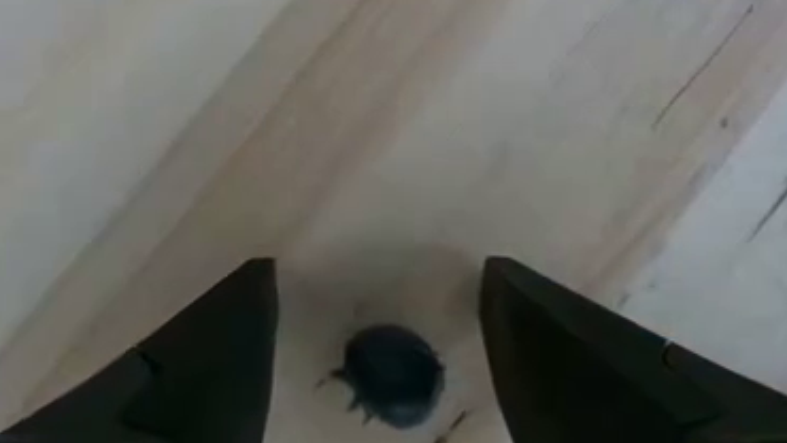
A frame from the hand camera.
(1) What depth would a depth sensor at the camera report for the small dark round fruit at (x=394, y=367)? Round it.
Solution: 10 cm
